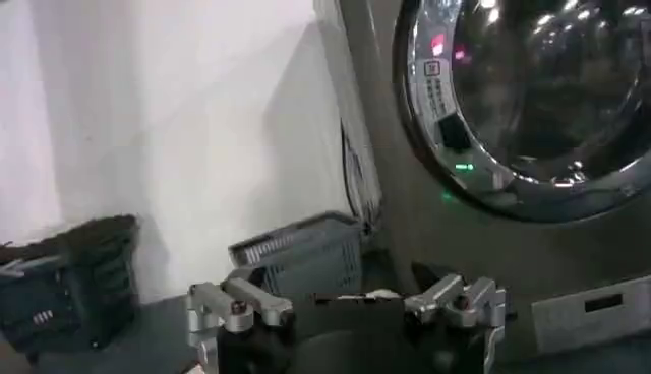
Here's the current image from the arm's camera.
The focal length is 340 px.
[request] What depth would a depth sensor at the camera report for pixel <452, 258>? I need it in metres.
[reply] Pixel <452, 258> sits about 0.628 m away.
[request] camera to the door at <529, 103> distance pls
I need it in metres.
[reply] It's roughly 0.580 m from the lens.
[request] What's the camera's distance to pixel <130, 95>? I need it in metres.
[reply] It's roughly 1.305 m from the lens.
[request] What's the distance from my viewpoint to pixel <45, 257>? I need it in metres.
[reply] The camera is 1.029 m from pixel <45, 257>.
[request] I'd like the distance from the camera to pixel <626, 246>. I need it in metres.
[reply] Maybe 0.632 m.
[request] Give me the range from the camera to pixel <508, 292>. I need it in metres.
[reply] Looks like 0.636 m.
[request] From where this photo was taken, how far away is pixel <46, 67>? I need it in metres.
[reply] Approximately 1.281 m.
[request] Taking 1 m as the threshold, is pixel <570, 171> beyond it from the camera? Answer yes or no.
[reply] No.
